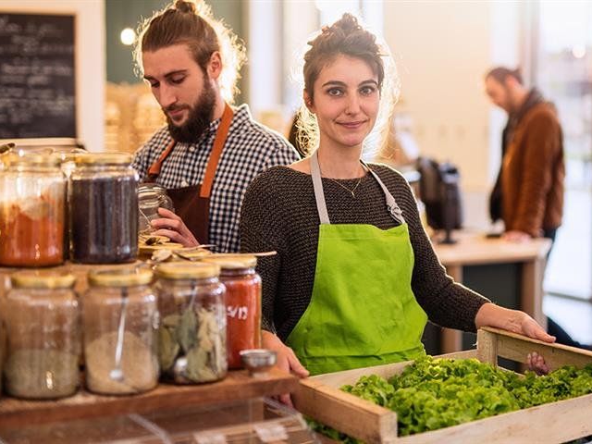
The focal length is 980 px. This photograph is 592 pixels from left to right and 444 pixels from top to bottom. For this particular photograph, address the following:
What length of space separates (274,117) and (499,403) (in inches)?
235

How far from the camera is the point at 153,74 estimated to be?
2.94 metres

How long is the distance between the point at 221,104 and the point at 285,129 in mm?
4677

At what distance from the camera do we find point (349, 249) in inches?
93.4

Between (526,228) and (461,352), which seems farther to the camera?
(526,228)

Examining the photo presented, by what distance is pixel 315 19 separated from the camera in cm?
1023

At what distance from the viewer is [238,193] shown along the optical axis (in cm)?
292

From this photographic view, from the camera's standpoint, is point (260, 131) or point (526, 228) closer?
point (260, 131)

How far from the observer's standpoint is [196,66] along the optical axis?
9.69 feet

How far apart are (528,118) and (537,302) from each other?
1.60 m

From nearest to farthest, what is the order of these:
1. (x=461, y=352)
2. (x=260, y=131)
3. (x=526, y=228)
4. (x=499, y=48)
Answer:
(x=461, y=352)
(x=260, y=131)
(x=526, y=228)
(x=499, y=48)

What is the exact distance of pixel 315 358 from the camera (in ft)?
7.73

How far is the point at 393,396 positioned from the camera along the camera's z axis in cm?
198

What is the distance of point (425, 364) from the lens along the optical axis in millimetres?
2202

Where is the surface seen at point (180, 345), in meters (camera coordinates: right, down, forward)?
(-0.18, 0.20, 1.55)

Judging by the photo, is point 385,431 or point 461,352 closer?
point 385,431

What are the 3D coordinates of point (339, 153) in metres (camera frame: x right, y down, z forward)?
(0.11, -0.17, 2.46)

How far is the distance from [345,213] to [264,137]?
630 mm

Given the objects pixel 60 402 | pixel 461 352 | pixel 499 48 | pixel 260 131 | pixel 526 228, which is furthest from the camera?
pixel 499 48

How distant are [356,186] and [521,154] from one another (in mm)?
4194

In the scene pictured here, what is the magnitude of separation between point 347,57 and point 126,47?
20.6ft

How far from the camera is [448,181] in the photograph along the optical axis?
5.53m

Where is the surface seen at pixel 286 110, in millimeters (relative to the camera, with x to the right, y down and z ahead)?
(-92, -1050, 9258)
